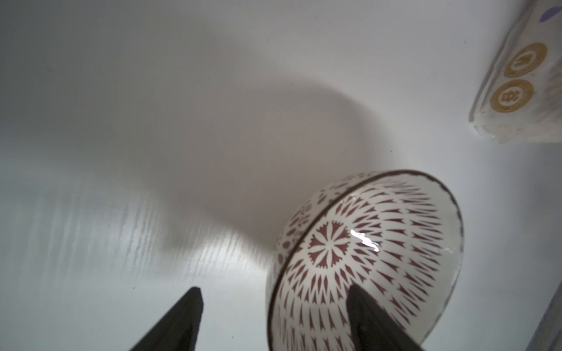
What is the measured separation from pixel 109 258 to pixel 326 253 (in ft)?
0.414

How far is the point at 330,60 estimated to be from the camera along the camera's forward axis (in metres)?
0.117

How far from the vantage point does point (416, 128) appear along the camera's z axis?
153mm

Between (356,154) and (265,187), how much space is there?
0.068 meters

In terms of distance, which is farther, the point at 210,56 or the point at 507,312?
the point at 507,312

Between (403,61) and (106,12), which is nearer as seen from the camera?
(106,12)

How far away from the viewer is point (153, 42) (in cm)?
9.0

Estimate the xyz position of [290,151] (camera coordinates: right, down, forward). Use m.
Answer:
(0.008, -0.016, 0.123)

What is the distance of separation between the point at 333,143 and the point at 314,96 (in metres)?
0.031

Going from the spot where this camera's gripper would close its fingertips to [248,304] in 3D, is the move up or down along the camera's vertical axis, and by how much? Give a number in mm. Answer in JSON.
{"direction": "down", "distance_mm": 32}

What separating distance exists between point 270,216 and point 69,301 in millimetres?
113

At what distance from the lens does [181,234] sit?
0.113 meters

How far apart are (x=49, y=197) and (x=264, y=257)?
4.49 inches

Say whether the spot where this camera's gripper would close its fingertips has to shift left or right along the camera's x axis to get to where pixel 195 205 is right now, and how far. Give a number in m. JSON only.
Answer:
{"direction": "left", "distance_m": 0.047}

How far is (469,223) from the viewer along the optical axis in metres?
0.208

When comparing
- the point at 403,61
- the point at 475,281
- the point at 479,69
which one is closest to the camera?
the point at 403,61

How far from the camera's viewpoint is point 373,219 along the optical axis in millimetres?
126

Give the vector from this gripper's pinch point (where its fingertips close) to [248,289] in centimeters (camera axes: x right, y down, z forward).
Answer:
(-2.1, 2.1, 4.1)

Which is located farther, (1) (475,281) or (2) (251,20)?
(1) (475,281)

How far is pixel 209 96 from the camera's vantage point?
10.1 cm

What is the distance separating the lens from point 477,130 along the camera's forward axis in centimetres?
17.8

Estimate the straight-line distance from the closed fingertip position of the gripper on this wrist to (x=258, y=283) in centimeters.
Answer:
4.9

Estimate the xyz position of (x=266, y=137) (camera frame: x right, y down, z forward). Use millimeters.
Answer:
(-7, -23, 115)

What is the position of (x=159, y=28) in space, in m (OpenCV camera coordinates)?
(-0.053, -0.064, 0.089)

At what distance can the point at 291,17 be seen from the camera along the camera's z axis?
0.345 feet

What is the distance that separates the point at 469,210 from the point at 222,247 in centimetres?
24.5

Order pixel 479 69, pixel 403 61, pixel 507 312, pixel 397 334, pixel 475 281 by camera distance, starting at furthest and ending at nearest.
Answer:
pixel 507 312
pixel 475 281
pixel 479 69
pixel 403 61
pixel 397 334
